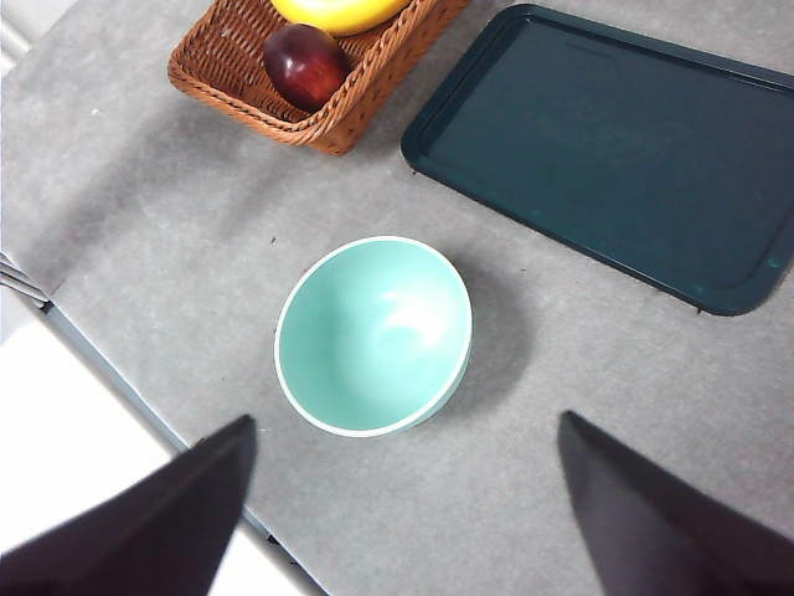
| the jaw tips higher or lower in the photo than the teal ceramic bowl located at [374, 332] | Lower. |
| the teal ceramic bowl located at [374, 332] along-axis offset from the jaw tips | 24.0 cm. |
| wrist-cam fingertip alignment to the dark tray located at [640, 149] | Right by 15.3 cm; up by 2.8 cm. |
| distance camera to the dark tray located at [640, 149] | 36.9 cm. |
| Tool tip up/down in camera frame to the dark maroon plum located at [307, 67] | Up. |
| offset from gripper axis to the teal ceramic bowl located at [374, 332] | Left by 2.3 cm; down by 8.7 cm. |
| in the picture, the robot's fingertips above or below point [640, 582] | Above. |
